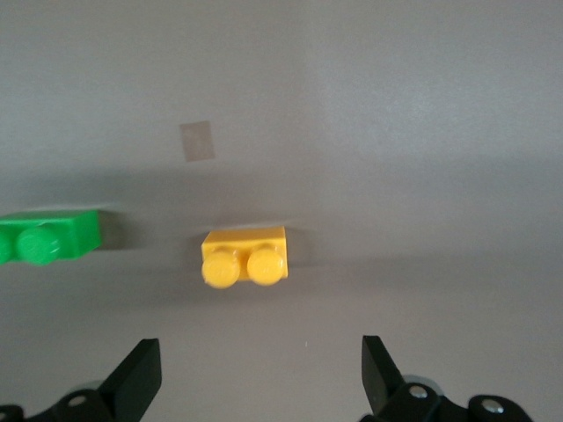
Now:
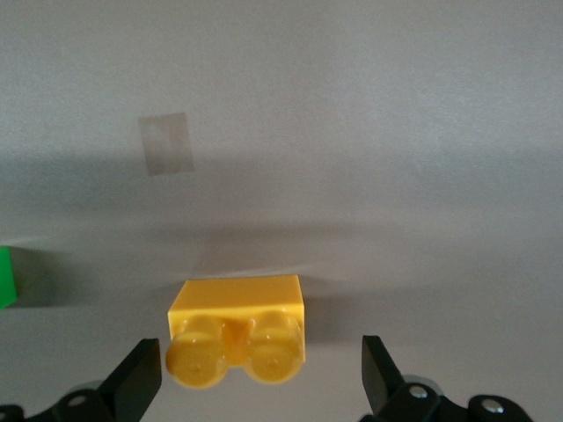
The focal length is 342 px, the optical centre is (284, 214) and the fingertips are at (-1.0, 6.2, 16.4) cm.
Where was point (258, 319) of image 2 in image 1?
[256, 247]
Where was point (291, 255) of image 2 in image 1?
[279, 213]
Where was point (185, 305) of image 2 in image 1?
[211, 240]
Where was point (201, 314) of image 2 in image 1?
[221, 245]
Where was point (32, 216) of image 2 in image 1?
[111, 190]
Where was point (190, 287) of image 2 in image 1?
[214, 233]
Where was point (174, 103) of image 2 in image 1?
[202, 114]
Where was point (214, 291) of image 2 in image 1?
[229, 235]
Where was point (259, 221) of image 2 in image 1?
[258, 191]
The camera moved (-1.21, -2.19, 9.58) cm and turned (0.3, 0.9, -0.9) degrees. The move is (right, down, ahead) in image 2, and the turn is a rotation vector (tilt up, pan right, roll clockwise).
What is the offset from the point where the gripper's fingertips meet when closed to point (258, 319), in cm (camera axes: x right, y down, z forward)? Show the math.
Same point in image 1: (256, 247)
Lens distortion: small
Without the rotation = (256, 247) rotated by (-0.3, -0.9, 0.9) degrees = (250, 248)
Shift in y = 248 − 319 = -71 px
Pixels from centre = 248 − 214 = 34 px
Depth = (focal length × move down − pixels from centre × move ahead) ÷ shift = (342 × (-2.19) − 34 × 9.58) ÷ (-71) = (-748.98 − 325.72) ÷ (-71) = -1074.7 ÷ (-71) = 15.1 cm
Right of the camera = (x − centre x) × depth ÷ focal length = (258 − 284) × 15.1 ÷ 342 = -1.1 cm
Down from the camera = (y − centre y) × depth ÷ focal length = (319 − 214) × 15.1 ÷ 342 = 4.6 cm
From the fingertips = (right, down, depth) − fingertips = (-1.1, 4.6, 15.1) − (-1.0, 6.2, 16.4) = (-0.1, -1.6, -1.3) cm
Would closing now pinch that exact spot? maybe
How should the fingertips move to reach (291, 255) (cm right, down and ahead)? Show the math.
Same point in image 1: (279, 213)
Lens distortion: small
Without the rotation = (279, 213) rotated by (-0.3, -0.9, 0.9) degrees = (274, 215)
Shift in y = 215 − 255 = -40 px
Pixels from centre = 215 − 214 = 1 px
Depth = (focal length × move down − pixels from centre × move ahead) ÷ shift = (342 × (-2.19) − 1 × 9.58) ÷ (-40) = (-748.98 − 9.58) ÷ (-40) = -758.56 ÷ (-40) = 19.0 cm
Right of the camera = (x − centre x) × depth ÷ focal length = (291 − 284) × 19.0 ÷ 342 = 0.4 cm
Down from the camera = (y − centre y) × depth ÷ focal length = (255 − 214) × 19.0 ÷ 342 = 2.3 cm
From the fingertips = (right, down, depth) − fingertips = (0.4, 2.3, 19.0) − (-1.0, 6.2, 16.4) = (1.4, -3.9, 2.6) cm
Would closing now pinch that exact spot? no
